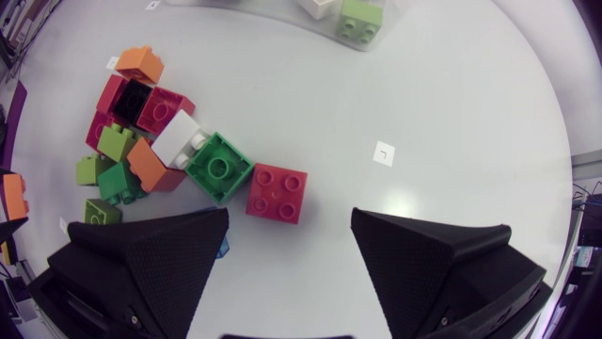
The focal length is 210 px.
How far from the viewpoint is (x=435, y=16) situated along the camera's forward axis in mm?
171

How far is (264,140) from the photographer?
14.6 cm

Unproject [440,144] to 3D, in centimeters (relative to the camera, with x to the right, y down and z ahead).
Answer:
(12.5, -1.2, 15.0)

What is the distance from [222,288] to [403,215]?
0.14 meters

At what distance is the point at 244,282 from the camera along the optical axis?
0.435ft

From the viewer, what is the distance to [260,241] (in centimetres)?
13.7

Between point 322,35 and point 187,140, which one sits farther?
point 322,35

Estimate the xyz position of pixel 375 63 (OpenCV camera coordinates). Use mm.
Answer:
(69, -79, 157)

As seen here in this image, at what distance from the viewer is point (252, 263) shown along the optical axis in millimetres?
135

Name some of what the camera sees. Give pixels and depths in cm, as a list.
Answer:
- red brick (277, 192): 12.2 cm

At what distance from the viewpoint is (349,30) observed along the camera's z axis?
0.455 ft

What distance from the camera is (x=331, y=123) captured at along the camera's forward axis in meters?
0.15

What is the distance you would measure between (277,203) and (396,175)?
0.09m

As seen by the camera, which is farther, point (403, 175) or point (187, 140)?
point (403, 175)

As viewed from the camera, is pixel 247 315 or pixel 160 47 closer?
pixel 247 315

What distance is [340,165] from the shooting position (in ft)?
0.48

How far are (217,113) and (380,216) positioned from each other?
126mm

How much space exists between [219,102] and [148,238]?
124mm
